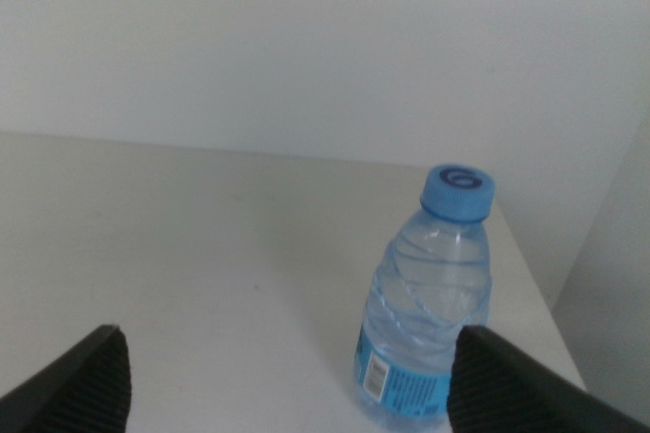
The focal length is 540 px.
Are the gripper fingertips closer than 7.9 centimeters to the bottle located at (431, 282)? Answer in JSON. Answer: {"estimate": false}
